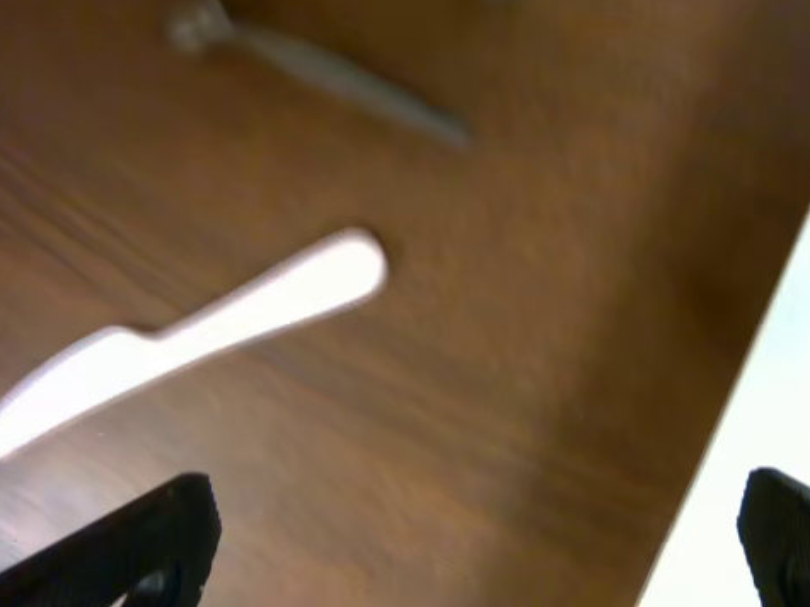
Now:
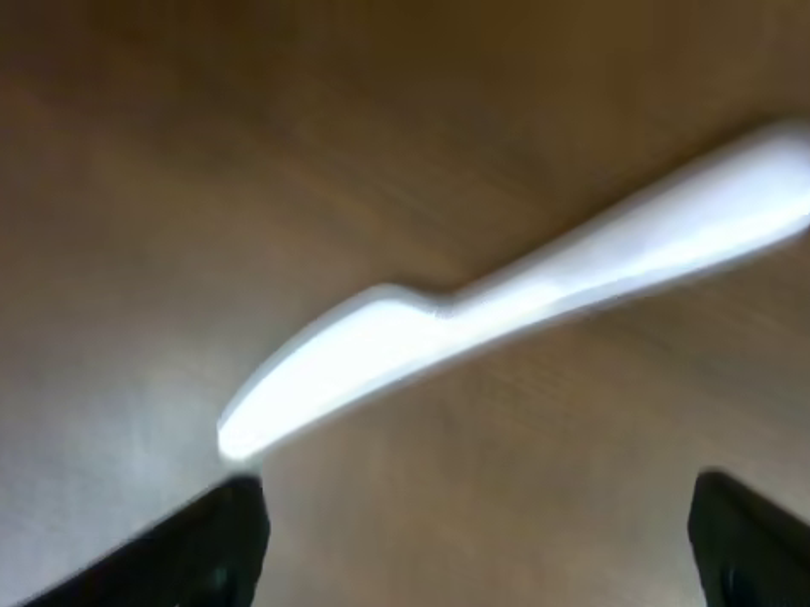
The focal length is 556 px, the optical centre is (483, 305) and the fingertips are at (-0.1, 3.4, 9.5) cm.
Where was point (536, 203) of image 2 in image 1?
[219, 270]
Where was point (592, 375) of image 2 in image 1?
[254, 385]
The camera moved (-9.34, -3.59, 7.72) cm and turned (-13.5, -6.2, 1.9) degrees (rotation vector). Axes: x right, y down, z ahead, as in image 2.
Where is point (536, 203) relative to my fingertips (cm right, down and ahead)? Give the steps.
Same point in image 1: (219, 270)
Lens distortion: small
With the camera's turn undone = (219, 270) rotated by (13.5, 6.2, -1.9) degrees = (277, 147)
Shift in x = 277 - 536 = -259 px
Pixels from centre = 277 - 483 = -206 px
Depth = (focal length * move right - pixels from centre * move ahead) / shift = (556 * (-9.34) - (-206) * 7.72) / (-259) = (-5193.04 - (-1590.32)) / (-259) = -3602.72 / (-259) = 13.9 cm
Right of the camera = (x - centre x) * depth / focal length = (536 - 483) * 13.9 / 556 = 1.3 cm
Down from the camera = (y - centre y) * depth / focal length = (203 - 305) * 13.9 / 556 = -2.5 cm
From the fingertips = (right, down, depth) - fingertips = (1.3, -2.5, 13.9) - (-0.1, 3.4, 9.5) = (1.4, -5.9, 4.4) cm
Would closing now pinch that exact spot? no
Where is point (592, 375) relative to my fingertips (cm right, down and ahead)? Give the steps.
Same point in image 1: (254, 385)
Lens distortion: small
With the camera's turn undone = (254, 385) rotated by (13.5, 6.2, -1.9) degrees = (324, 259)
Shift in x = 324 - 592 = -268 px
Pixels from centre = 324 - 483 = -159 px
Depth = (focal length * move right - pixels from centre * move ahead) / shift = (556 * (-9.34) - (-159) * 7.72) / (-268) = (-5193.04 - (-1227.48)) / (-268) = -3965.56 / (-268) = 14.8 cm
Right of the camera = (x - centre x) * depth / focal length = (592 - 483) * 14.8 / 556 = 2.9 cm
Down from the camera = (y - centre y) * depth / focal length = (375 - 305) * 14.8 / 556 = 1.9 cm
From the fingertips = (right, down, depth) - fingertips = (2.9, 1.9, 14.8) - (-0.1, 3.4, 9.5) = (3.0, -1.5, 5.3) cm
Would closing now pinch that exact spot? no
